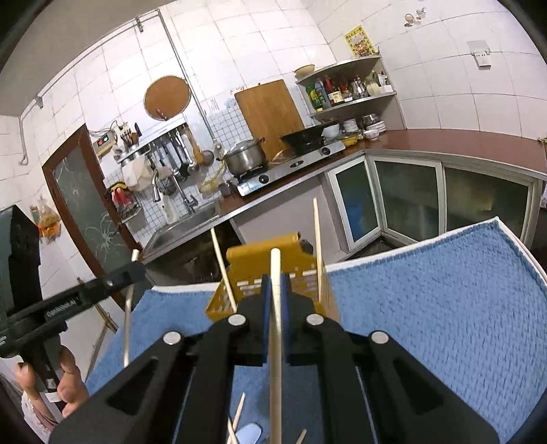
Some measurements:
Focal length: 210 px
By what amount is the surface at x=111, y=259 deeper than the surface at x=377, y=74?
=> 0.28 metres.
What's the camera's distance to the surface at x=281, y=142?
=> 1.55 metres.
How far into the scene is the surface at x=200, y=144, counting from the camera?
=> 1.39 metres.
